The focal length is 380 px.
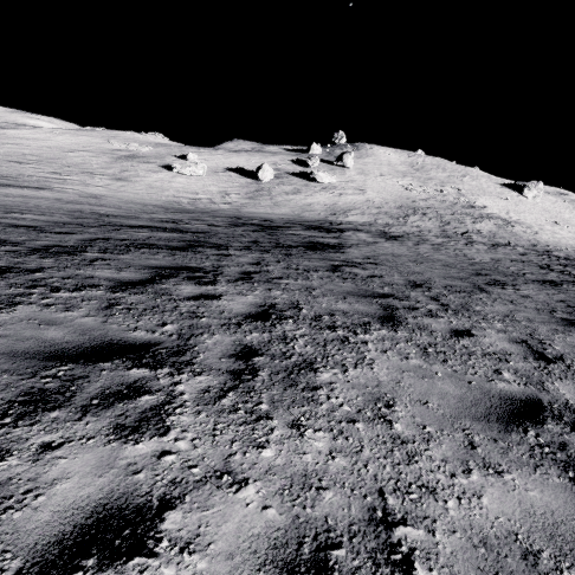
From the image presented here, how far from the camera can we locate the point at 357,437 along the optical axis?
121 inches

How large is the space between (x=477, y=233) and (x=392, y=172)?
3170 centimetres

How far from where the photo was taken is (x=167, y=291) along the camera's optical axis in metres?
5.76

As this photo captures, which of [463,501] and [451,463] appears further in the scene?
[451,463]

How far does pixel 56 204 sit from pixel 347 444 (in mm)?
17563

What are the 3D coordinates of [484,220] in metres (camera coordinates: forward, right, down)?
(40.38, 19.97, -7.07)

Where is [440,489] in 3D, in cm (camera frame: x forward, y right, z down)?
(273, 99, 131)

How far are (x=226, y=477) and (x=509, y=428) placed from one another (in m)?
2.67

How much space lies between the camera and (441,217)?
39.2 meters

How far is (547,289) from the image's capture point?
512 inches

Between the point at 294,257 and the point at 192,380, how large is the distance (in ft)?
27.1

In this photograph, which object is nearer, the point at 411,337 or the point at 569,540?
the point at 569,540

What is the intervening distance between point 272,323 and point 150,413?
8.34 feet

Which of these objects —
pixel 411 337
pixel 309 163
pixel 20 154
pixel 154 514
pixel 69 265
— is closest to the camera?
pixel 154 514

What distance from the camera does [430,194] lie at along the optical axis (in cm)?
5352

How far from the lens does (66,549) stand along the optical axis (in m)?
1.76

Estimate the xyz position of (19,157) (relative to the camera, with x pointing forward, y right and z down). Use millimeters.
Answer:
(31577, -24486, -11853)

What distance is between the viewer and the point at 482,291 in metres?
10.6

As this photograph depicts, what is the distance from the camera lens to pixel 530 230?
4001 cm

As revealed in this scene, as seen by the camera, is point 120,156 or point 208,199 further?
point 120,156

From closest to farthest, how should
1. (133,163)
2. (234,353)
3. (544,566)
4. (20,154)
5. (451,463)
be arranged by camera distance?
(544,566) → (451,463) → (234,353) → (20,154) → (133,163)

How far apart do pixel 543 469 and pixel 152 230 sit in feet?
38.7

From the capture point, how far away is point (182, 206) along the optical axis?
28.8 m
